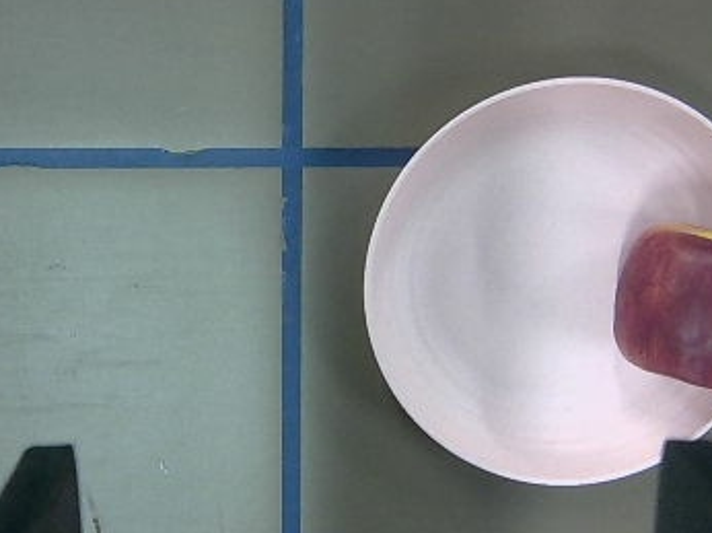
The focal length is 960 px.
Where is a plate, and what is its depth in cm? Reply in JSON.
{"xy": [511, 219], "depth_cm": 46.9}
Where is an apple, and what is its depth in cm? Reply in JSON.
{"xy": [706, 299], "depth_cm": 40.6}
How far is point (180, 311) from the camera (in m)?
0.481
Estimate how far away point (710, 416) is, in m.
0.460
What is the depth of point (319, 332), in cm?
48.3
